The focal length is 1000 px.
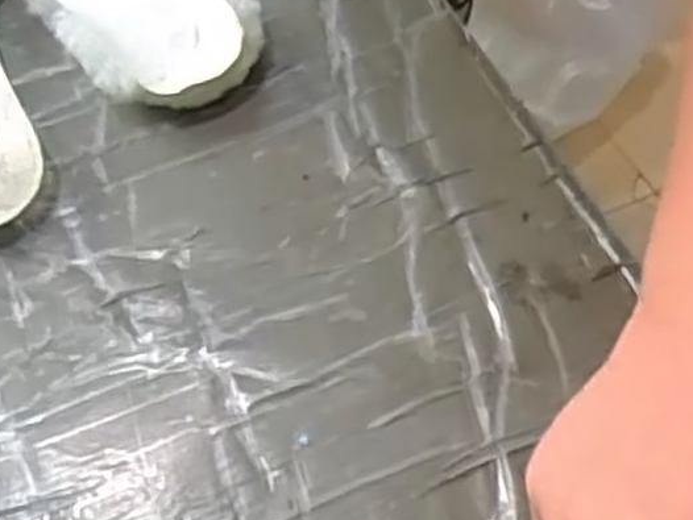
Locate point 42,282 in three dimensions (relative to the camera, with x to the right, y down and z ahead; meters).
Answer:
(-0.133, 0.010, 0.435)

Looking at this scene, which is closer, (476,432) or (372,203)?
(476,432)

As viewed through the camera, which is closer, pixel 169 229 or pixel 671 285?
pixel 671 285

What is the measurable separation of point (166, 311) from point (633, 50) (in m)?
1.142

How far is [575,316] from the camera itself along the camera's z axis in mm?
421

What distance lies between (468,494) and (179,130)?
21.4cm

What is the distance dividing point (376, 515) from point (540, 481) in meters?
0.108

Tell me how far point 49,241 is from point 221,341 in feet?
0.309

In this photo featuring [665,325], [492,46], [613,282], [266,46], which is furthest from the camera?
[492,46]

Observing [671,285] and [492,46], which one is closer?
[671,285]

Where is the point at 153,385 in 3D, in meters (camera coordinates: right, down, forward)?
(-0.079, 0.051, 0.411)

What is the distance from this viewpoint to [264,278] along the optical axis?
0.433 meters

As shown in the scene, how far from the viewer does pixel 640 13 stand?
141.6 cm

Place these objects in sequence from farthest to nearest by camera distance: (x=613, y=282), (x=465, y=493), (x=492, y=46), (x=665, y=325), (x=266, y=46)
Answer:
(x=492, y=46)
(x=266, y=46)
(x=613, y=282)
(x=465, y=493)
(x=665, y=325)

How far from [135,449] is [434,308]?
134 millimetres

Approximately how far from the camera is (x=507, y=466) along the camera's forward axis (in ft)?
1.280

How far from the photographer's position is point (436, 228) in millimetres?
441

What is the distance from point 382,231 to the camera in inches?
17.44

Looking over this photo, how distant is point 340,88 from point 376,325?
0.424 ft

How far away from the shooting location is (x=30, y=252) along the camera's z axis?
441 mm

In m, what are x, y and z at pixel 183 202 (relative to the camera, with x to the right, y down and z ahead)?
(-0.074, -0.026, 0.452)

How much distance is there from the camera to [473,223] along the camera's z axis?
44.5 centimetres

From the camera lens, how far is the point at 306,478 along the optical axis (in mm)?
392
